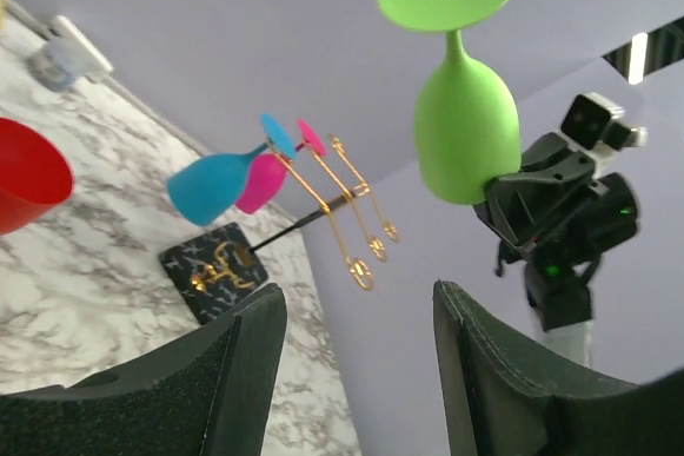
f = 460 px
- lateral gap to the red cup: left 29.7cm
